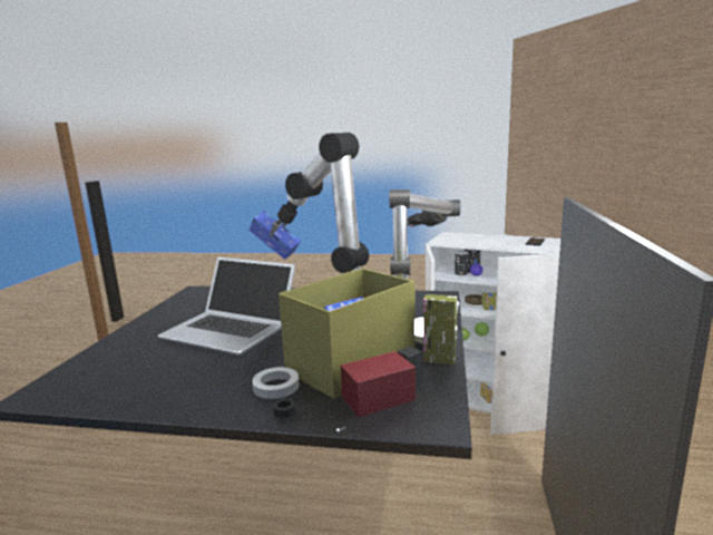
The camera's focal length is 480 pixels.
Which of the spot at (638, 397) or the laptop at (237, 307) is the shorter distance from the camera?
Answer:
spot at (638, 397)
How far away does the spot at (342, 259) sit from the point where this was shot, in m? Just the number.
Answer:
1.62
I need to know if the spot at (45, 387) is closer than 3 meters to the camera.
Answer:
yes
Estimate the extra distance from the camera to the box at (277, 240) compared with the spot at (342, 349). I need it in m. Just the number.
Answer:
0.67
